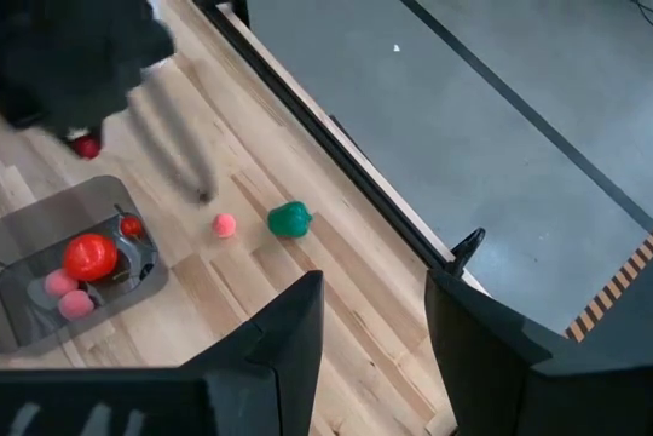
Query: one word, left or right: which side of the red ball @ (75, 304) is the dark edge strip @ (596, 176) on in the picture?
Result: right
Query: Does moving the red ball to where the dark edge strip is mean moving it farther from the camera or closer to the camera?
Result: farther
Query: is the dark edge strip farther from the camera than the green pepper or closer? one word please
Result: farther
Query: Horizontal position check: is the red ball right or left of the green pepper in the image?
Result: left
